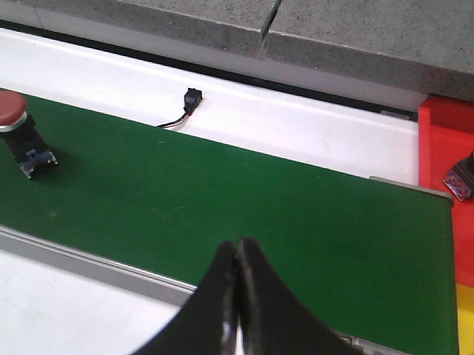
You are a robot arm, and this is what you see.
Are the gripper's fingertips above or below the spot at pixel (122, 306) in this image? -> above
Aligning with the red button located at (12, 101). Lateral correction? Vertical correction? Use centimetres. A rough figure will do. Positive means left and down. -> 19, -2
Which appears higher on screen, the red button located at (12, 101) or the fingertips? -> the red button located at (12, 101)
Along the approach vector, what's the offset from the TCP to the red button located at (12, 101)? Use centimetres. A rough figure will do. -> 20
